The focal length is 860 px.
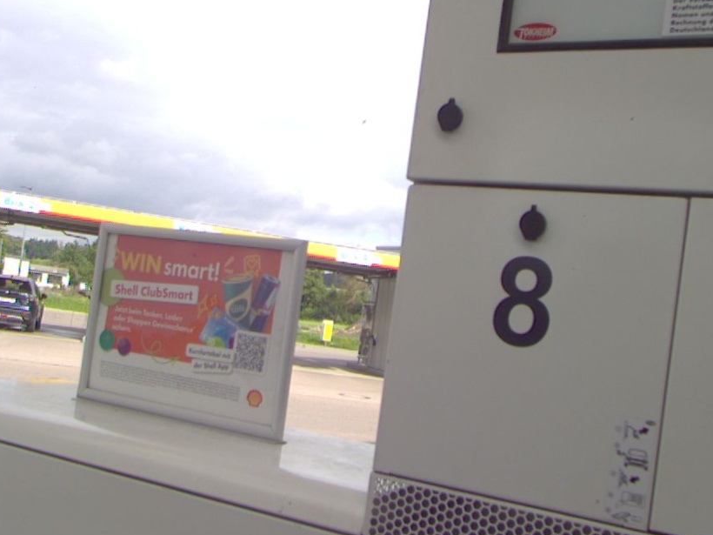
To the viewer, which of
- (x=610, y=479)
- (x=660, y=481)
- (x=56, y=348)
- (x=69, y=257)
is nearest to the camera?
(x=69, y=257)

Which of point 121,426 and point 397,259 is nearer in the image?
point 121,426

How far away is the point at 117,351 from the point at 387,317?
985 centimetres

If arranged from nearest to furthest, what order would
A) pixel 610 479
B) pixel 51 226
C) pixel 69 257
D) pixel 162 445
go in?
pixel 69 257 → pixel 162 445 → pixel 610 479 → pixel 51 226

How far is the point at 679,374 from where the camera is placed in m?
27.6

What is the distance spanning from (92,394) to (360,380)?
11774mm

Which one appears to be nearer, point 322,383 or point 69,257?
point 69,257

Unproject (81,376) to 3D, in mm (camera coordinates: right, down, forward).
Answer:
(-5219, 1993, 15890)

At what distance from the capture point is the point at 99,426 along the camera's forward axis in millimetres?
10659

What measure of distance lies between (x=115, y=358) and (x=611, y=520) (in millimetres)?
14639

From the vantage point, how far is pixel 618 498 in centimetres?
1034

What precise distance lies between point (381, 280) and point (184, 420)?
710 inches

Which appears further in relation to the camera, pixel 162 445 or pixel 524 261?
pixel 524 261

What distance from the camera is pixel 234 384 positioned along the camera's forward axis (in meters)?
18.3

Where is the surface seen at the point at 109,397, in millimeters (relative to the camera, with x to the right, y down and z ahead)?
(-4109, 2069, 13918)

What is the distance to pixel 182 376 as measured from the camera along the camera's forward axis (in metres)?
18.6

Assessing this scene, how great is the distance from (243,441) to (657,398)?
20.2 meters

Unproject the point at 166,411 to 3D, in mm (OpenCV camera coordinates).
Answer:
(-3006, 2181, 13284)

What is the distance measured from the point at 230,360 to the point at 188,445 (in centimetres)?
1592

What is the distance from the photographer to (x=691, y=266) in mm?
25402

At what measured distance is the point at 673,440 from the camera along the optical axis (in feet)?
66.4

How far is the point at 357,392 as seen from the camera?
2128 cm

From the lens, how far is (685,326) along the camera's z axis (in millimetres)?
27737
